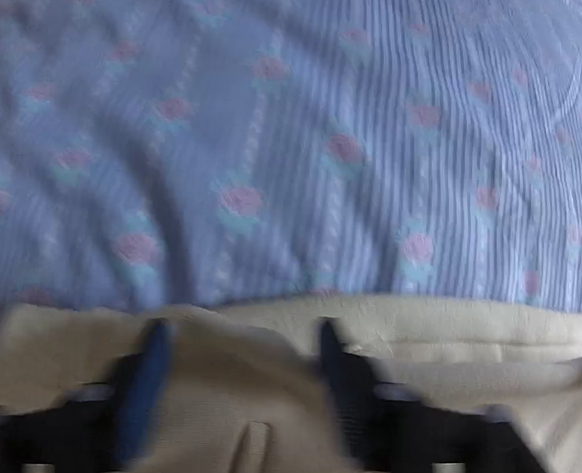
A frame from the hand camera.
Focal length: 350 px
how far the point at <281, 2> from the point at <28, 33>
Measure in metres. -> 0.200 metres
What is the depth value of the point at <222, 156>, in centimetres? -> 18.7 centimetres
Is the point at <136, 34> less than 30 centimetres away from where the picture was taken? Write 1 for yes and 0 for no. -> 1
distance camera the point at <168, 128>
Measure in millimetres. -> 186 millimetres
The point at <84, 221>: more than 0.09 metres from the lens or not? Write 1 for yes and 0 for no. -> 1
